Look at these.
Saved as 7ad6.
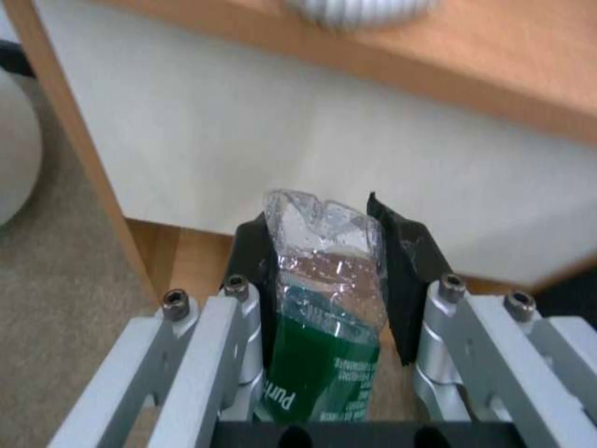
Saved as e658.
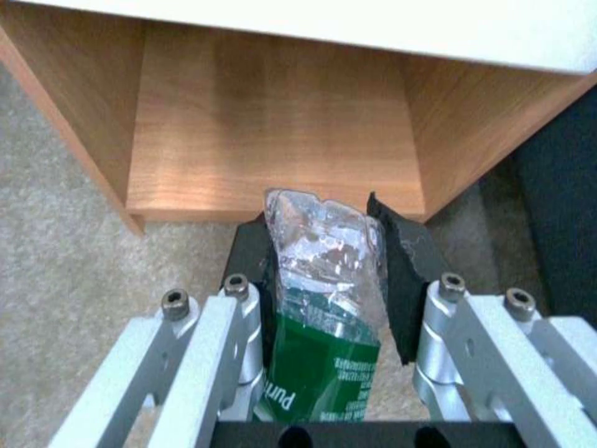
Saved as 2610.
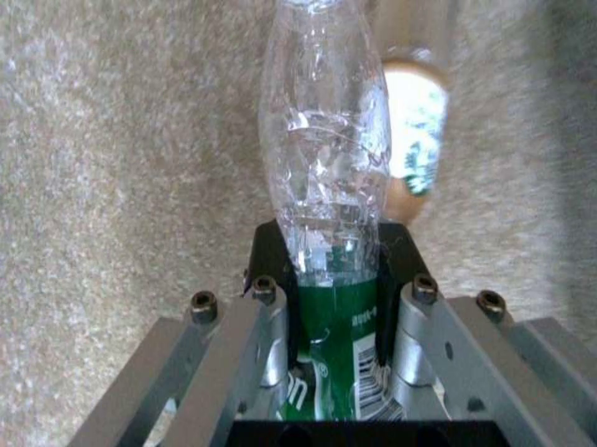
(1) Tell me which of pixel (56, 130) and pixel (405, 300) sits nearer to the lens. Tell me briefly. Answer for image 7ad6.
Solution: Should be pixel (405, 300).
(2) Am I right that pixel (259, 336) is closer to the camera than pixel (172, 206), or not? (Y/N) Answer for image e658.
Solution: Y
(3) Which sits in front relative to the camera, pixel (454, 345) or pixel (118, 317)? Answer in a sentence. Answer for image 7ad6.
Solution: That's pixel (454, 345).
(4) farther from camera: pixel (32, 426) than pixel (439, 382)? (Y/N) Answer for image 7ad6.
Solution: Y
